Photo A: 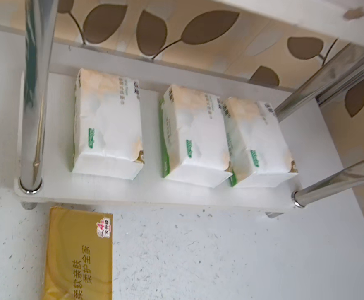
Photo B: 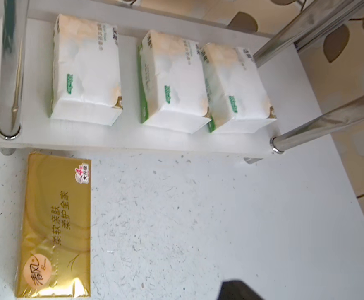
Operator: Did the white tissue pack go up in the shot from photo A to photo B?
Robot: yes
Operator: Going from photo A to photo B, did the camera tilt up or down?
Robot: down
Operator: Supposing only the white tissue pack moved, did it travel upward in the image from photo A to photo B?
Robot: yes
